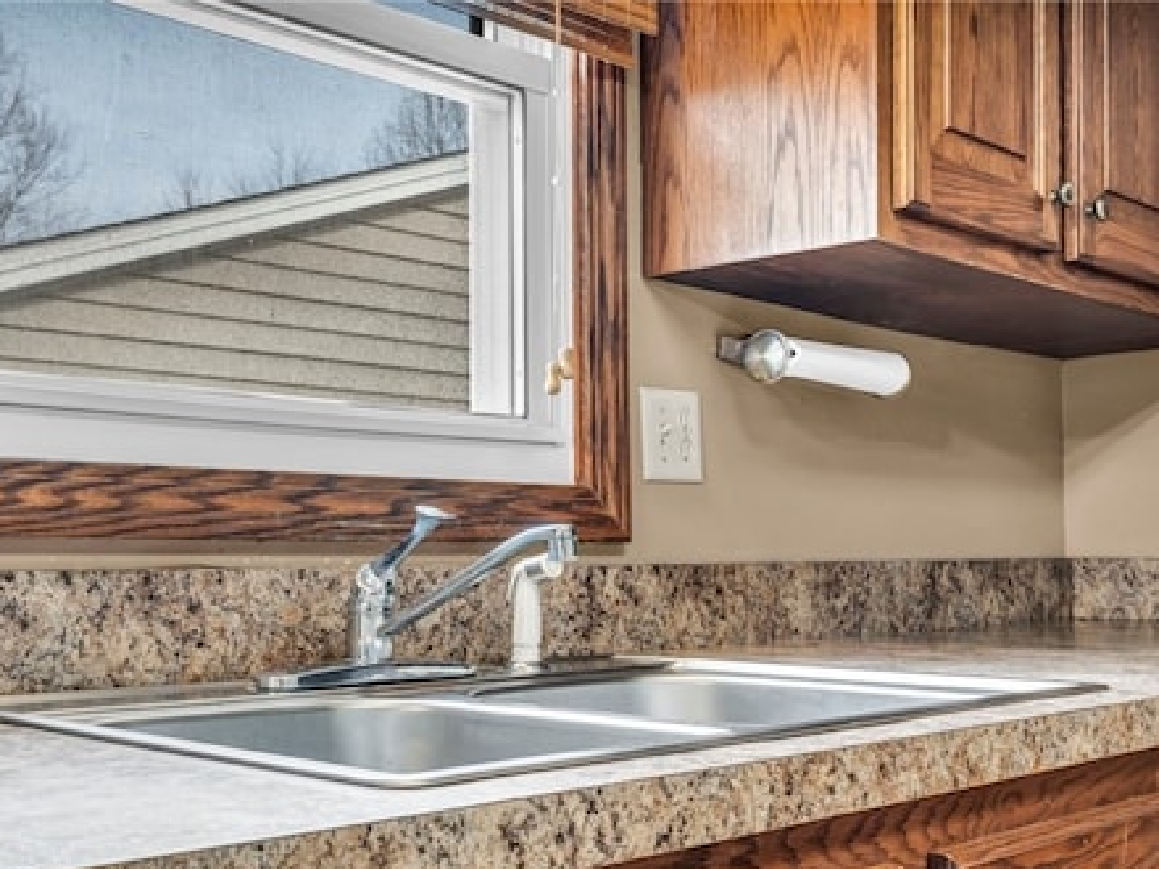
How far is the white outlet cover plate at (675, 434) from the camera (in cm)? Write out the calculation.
Edges: (668, 388), (672, 482)
Real size: about 11.6 cm
Size in pixels = sqrt((672 - 668)^2 + (482 - 388)^2) = 94 px
Focal length: about 1410 px
Depth = focal length * real size / size in pixels = 1410 * 11.6 / 94 = 174.0 cm
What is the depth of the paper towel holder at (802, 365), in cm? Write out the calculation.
Edges: (716, 349), (910, 377)
Real size: about 25.1 cm
Size in pixels = sqrt((910 - 716)^2 + (377 - 349)^2) = 196 px
Depth = focal length * real size / size in pixels = 1410 * 25.1 / 196 = 180.6 cm
